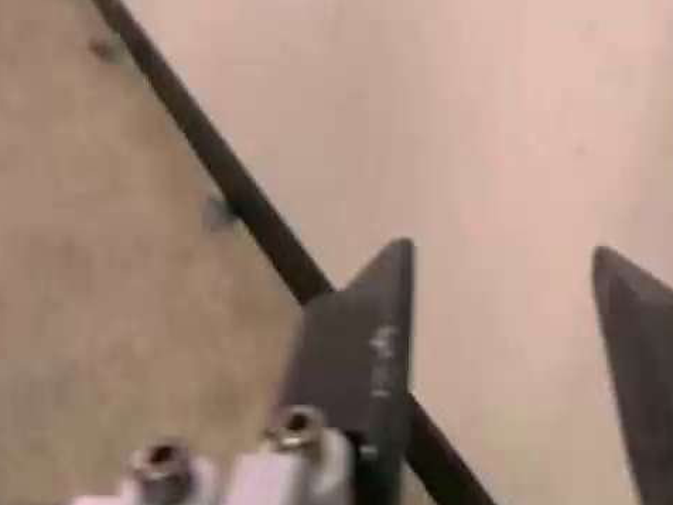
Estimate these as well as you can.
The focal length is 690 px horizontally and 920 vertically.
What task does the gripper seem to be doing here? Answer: Unclear; its open jaws hold nothing visible.
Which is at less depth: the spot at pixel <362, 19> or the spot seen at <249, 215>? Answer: The spot at pixel <362, 19> is closer to the camera.
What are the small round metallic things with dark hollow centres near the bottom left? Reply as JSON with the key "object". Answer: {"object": "screws"}
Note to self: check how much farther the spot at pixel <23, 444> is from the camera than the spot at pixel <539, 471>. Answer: Roughly 11.2 centimeters farther from the camera.
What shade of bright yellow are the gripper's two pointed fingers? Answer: They're not yellow; they're dark grey or black.
